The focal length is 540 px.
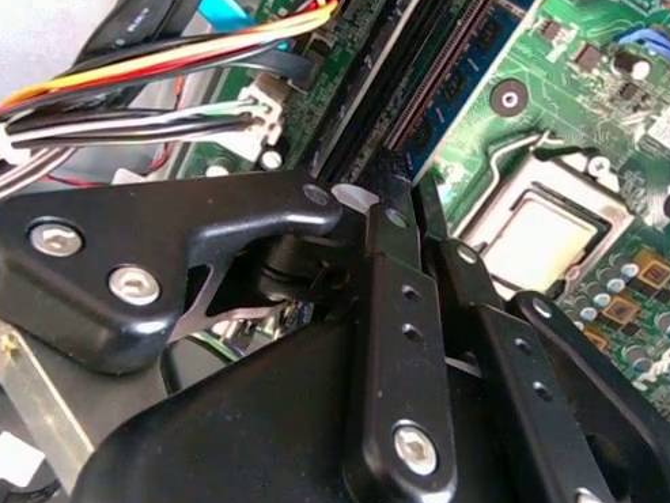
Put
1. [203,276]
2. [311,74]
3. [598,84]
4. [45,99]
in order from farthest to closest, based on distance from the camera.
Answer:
[598,84] → [311,74] → [45,99] → [203,276]

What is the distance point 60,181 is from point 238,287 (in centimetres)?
12.6

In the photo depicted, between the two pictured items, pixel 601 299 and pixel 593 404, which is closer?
pixel 593 404

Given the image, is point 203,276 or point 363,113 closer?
point 203,276

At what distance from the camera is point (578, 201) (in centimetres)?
17.7

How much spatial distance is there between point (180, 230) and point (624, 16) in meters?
0.144

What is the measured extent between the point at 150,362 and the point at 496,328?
5.8 cm

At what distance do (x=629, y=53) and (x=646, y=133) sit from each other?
2.9 centimetres

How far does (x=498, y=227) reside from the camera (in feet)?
0.604

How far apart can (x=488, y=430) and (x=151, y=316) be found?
0.052m

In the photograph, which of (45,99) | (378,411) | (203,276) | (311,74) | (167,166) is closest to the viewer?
(378,411)

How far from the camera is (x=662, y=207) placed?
18.2 centimetres

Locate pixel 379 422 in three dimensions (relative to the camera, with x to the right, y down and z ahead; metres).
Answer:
(0.005, 0.021, 0.066)

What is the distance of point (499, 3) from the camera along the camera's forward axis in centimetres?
14.3

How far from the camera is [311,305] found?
0.114 meters

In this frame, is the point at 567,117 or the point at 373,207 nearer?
the point at 373,207

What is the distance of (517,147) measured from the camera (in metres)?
0.173

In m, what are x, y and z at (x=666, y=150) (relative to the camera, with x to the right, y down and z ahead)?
(0.110, -0.034, 0.172)

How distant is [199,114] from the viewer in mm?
134

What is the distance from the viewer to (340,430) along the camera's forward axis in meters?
0.072

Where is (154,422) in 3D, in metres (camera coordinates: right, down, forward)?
(-0.020, 0.019, 0.062)

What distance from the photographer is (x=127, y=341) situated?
6.9 cm

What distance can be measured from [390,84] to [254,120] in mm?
42
